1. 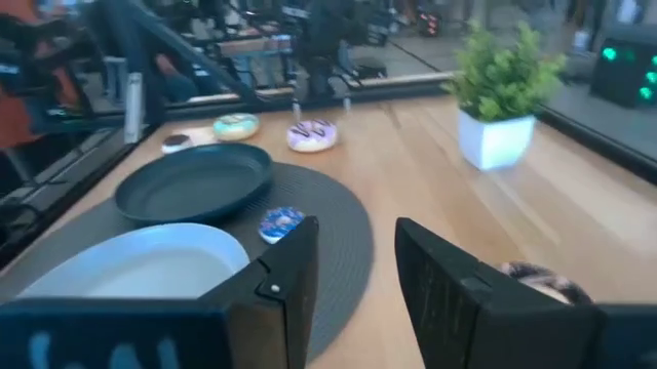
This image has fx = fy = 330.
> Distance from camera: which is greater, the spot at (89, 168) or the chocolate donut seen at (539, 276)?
spot at (89, 168)
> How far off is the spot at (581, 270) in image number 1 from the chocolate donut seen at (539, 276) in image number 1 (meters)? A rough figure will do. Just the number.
0.07
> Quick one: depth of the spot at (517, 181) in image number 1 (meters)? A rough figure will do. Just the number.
0.40
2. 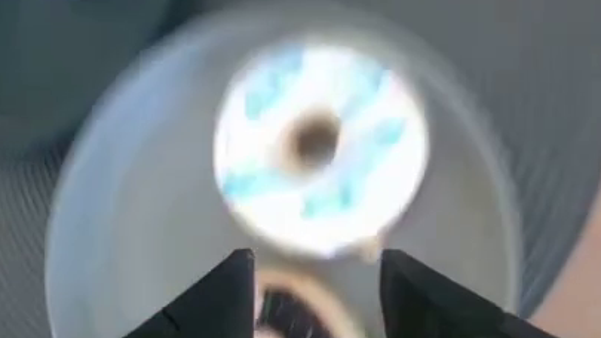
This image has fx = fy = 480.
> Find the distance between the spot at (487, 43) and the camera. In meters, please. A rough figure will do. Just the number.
0.20
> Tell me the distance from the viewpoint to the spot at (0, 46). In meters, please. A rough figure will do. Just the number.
0.30
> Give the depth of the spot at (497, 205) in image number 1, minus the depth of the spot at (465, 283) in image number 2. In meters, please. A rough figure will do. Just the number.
0.19
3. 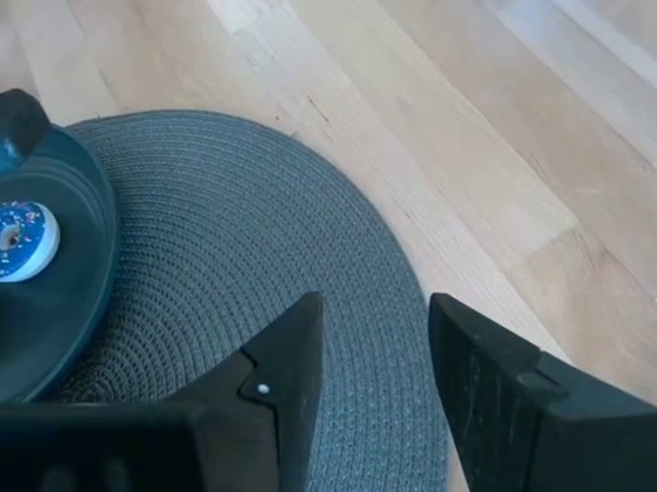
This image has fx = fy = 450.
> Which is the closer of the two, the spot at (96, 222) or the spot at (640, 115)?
spot at (640, 115)
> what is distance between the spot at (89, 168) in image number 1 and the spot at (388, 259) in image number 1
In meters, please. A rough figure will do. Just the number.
0.51
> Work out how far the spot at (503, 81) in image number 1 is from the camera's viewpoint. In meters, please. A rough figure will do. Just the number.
0.37
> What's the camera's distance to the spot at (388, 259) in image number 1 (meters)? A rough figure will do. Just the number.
0.31
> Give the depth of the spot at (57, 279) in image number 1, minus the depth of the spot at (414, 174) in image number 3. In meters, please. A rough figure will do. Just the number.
0.05
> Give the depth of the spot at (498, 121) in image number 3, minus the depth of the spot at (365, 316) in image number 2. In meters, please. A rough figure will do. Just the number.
0.06
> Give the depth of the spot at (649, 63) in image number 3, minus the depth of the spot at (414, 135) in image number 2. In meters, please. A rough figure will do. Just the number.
0.07
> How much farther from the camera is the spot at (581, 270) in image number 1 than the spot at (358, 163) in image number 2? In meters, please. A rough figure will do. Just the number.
0.11
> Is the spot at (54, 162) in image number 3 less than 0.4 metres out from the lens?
yes
